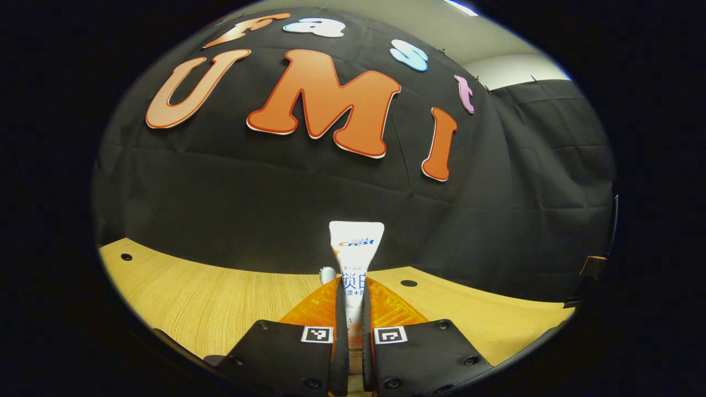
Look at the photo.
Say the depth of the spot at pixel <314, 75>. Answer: The photo places the spot at pixel <314, 75> at a depth of 34.5 centimetres.
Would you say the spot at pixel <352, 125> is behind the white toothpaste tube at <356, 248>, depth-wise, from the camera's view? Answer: yes
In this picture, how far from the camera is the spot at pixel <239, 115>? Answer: From the viewpoint of this photo, the spot at pixel <239, 115> is 29.9 centimetres away.
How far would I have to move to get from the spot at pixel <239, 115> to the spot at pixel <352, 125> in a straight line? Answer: Measured point to point, the spot at pixel <239, 115> and the spot at pixel <352, 125> are 29.6 centimetres apart.
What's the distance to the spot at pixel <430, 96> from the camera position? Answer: As far as I can tell, the spot at pixel <430, 96> is 52.4 centimetres from the camera.
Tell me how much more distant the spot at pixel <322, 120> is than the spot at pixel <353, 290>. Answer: The distance from the camera to the spot at pixel <322, 120> exceeds that to the spot at pixel <353, 290> by 27.8 centimetres.
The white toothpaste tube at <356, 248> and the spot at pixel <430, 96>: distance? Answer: The spot at pixel <430, 96> lies at a distance from the white toothpaste tube at <356, 248> of about 71.5 centimetres.
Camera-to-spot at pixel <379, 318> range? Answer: The depth of the spot at pixel <379, 318> is 7.4 centimetres.
